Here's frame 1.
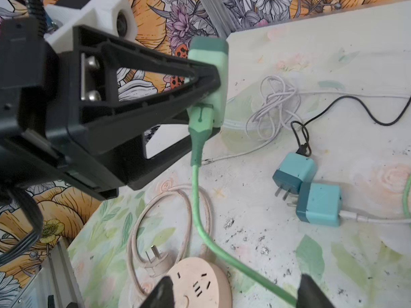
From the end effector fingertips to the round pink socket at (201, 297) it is 20 cm.
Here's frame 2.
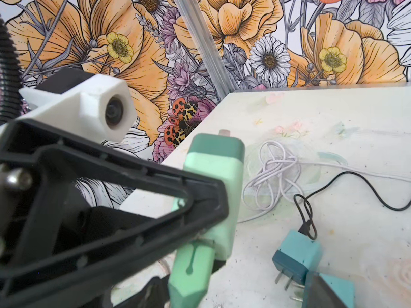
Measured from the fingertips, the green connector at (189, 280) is 2 cm away.
